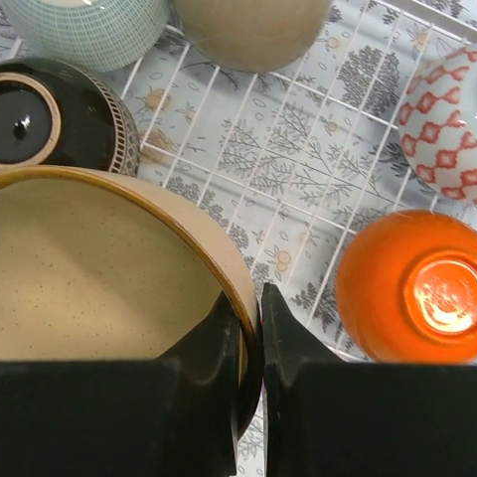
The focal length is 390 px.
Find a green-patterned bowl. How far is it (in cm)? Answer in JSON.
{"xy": [102, 35], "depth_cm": 24.0}
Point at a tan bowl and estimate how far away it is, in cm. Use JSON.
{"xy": [87, 263], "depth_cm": 15.4}
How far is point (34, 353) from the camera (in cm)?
15.3
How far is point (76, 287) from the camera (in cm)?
15.6
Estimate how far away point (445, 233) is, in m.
0.240
